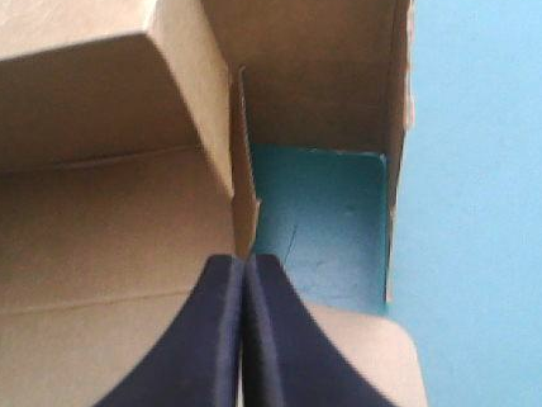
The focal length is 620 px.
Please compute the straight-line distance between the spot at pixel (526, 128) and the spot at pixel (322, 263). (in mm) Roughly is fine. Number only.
159

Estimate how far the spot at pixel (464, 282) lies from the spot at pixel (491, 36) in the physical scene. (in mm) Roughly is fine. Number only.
182

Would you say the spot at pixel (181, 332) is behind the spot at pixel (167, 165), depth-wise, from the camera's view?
Nope.

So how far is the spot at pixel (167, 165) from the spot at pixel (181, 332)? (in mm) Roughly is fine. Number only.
322

